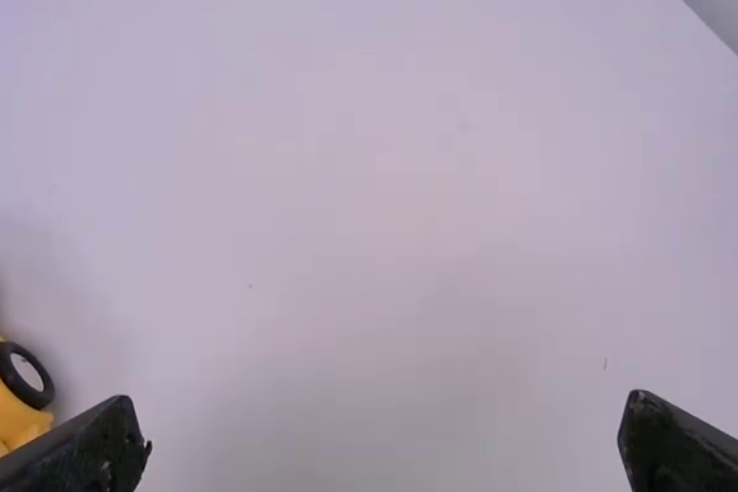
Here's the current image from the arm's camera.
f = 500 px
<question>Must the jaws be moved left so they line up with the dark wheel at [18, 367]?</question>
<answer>yes</answer>
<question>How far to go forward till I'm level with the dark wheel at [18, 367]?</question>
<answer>That'd be 61 mm.</answer>
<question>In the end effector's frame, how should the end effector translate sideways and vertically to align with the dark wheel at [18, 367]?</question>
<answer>Move 124 mm to the left and 39 mm down.</answer>
